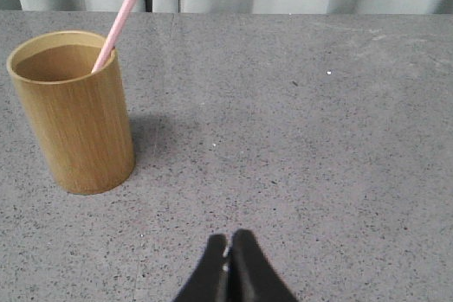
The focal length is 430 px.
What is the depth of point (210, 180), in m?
0.423
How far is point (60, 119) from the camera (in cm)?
33.5
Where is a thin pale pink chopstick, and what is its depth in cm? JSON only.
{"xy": [118, 20], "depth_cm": 33.3}
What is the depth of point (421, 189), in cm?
42.3
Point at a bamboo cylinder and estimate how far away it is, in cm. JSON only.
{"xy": [75, 111], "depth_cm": 33.1}
